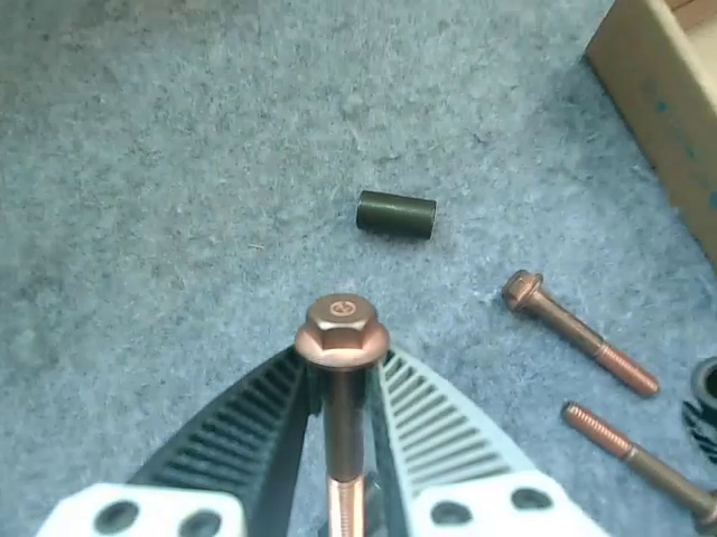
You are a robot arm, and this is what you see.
> Suppose the long bolt near x=342, y=338 and the small dark cylinder near x=382, y=213 traded spots. Would the long bolt near x=342, y=338 then be nearer the camera than the small dark cylinder near x=382, y=213?
no
> If my eyes are on the copper bolt near x=523, y=293 and I'm where the camera is, should I glance left or right to spot the long bolt near x=342, y=338?
left
> If this camera image were flipped horizontally once, which side of the small dark cylinder near x=382, y=213 would the copper bolt near x=523, y=293 be on: right or left?
left
> If one sentence says the cardboard box near x=651, y=53 is not left of centre and another says the cardboard box near x=651, y=53 is not right of centre, which sentence is correct, the second or the first?
the first
